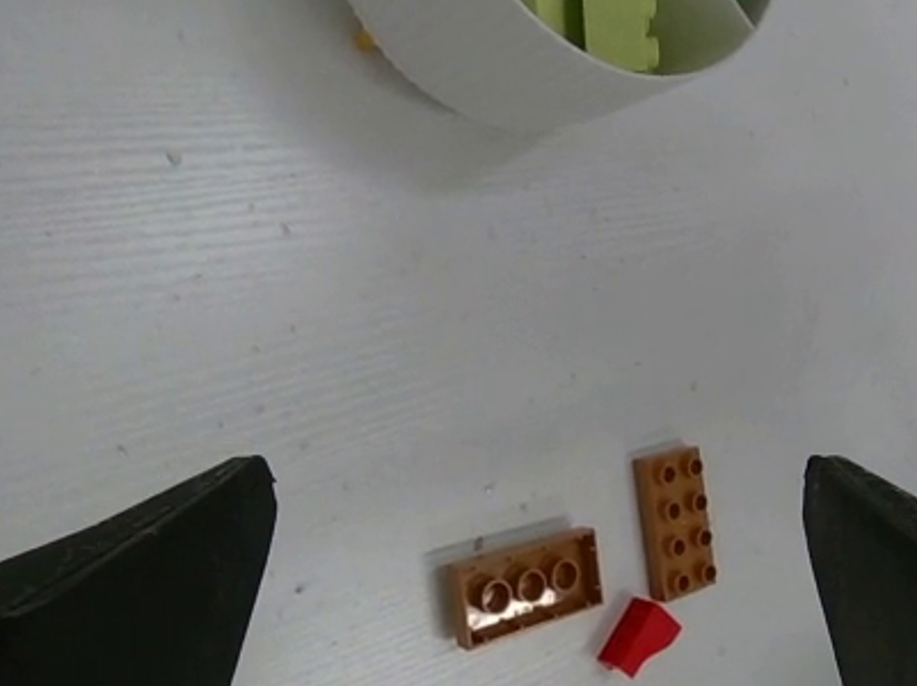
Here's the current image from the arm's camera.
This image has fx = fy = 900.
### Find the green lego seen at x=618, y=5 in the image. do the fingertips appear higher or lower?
Lower

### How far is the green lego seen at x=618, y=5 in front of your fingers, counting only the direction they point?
19 centimetres

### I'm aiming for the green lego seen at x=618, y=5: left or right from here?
Right

